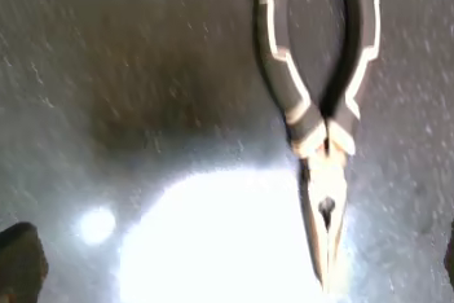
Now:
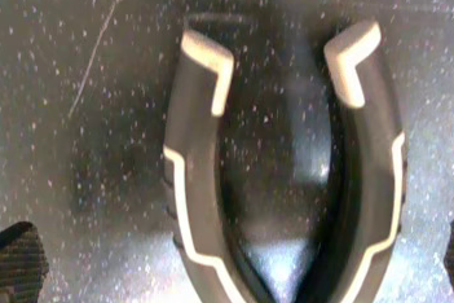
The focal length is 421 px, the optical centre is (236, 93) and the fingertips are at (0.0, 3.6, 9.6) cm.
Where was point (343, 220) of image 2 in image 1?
[349, 52]
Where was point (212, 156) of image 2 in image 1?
[287, 1]
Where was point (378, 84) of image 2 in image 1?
out of view
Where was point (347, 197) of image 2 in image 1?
[351, 40]
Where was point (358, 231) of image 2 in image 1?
[359, 47]
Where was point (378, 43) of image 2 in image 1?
out of view
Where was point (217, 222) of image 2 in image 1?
[287, 38]
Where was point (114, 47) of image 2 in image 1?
out of view
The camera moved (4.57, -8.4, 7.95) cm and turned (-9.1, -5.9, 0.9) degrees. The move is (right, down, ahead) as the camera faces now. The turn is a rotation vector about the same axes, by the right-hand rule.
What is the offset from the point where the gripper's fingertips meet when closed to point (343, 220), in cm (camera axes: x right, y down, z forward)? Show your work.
Same point in image 1: (349, 52)
Lens distortion: small
Without the rotation = (349, 52) rotated by (9.1, 5.9, -0.9) degrees = (400, -22)
Disparity in y = -22 - 220 = -242 px
Pixels from centre = -22 - 93 = -115 px
Depth = (focal length × move down - pixels from centre × move ahead) / disparity = (421 × (-8.4) - (-115) × 7.95) / (-242) = (-3536.4 - (-914.25)) / (-242) = -2622.15 / (-242) = 10.8 cm
Right of the camera = (x - centre x) × depth / focal length = (343 - 236) × 10.8 / 421 = 2.7 cm
Down from the camera = (y - centre y) × depth / focal length = (220 - 93) × 10.8 / 421 = 3.3 cm
Offset = (right, down, depth) - fingertips = (2.7, 3.3, 10.8) - (0.0, 3.6, 9.6) = (2.7, -0.3, 1.2) cm
Would the fingertips close on that exact spot? maybe
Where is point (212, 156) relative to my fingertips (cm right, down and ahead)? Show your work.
Same point in image 1: (287, 1)
Lens distortion: small
Without the rotation = (287, 1) rotated by (9.1, 5.9, -0.9) degrees = (333, -76)
Disparity in y = -76 - 156 = -232 px
Pixels from centre = -76 - 93 = -169 px
Depth = (focal length × move down - pixels from centre × move ahead) / disparity = (421 × (-8.4) - (-169) × 7.95) / (-232) = (-3536.4 - (-1343.55)) / (-232) = -2192.85 / (-232) = 9.5 cm
Right of the camera = (x - centre x) × depth / focal length = (212 - 236) × 9.5 / 421 = -0.5 cm
Down from the camera = (y - centre y) × depth / focal length = (156 - 93) × 9.5 / 421 = 1.4 cm
Offset = (right, down, depth) - fingertips = (-0.5, 1.4, 9.5) - (0.0, 3.6, 9.6) = (-0.5, -2.2, -0.1) cm
Would the fingertips close on that exact spot? no
